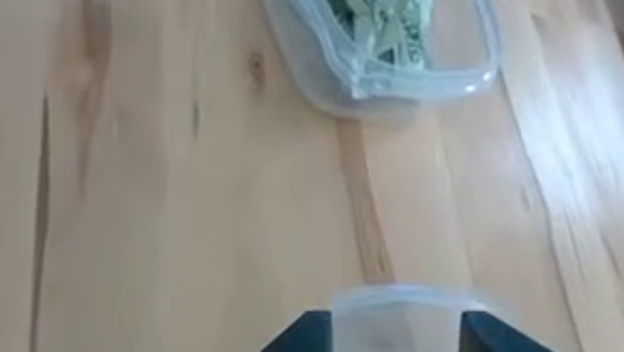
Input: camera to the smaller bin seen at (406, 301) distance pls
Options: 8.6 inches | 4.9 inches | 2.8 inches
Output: 8.6 inches
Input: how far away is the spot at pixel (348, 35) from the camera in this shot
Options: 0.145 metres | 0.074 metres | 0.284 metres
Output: 0.284 metres
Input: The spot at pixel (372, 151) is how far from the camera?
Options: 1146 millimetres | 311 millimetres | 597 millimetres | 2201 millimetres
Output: 311 millimetres
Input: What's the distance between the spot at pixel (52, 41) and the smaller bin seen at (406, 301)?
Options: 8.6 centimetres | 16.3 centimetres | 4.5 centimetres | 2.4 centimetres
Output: 16.3 centimetres
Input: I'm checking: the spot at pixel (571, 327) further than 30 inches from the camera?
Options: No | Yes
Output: No
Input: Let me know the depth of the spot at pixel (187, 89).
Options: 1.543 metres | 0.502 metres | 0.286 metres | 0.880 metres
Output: 0.286 metres
